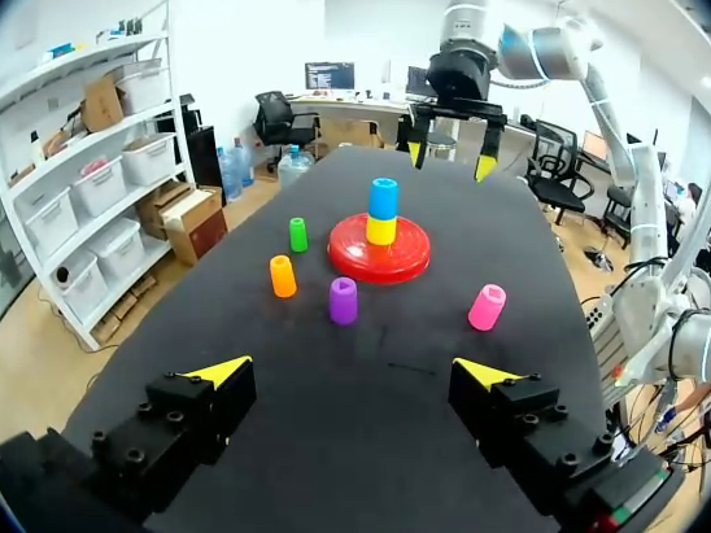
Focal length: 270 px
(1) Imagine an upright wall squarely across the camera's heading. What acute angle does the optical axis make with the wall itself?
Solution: 51 deg
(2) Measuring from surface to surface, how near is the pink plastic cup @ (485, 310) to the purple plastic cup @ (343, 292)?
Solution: 150 mm
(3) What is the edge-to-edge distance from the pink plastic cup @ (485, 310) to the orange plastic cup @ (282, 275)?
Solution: 243 mm
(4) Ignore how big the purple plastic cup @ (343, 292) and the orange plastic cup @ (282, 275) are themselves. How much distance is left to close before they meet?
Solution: 66 mm
